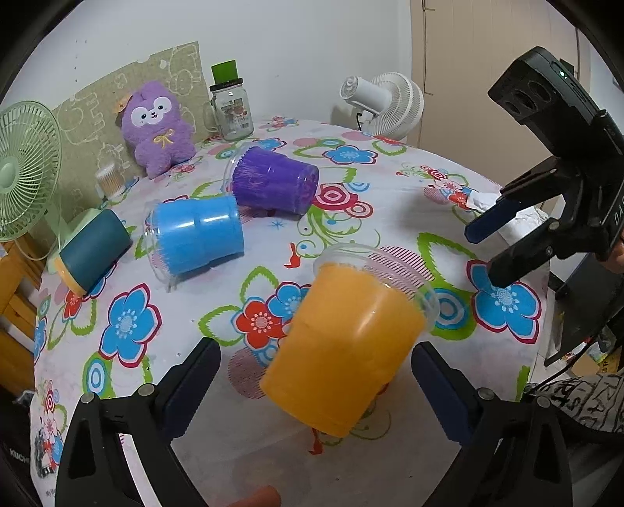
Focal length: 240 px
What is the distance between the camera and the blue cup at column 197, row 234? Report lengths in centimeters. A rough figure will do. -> 17 cm
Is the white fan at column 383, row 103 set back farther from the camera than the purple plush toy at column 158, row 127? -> yep
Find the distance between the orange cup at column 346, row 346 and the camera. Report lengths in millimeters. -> 96 mm
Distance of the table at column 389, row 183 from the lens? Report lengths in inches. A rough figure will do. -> 11 in
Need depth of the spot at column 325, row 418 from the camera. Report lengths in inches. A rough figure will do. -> 4 in
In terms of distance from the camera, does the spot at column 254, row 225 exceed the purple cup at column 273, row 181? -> yep
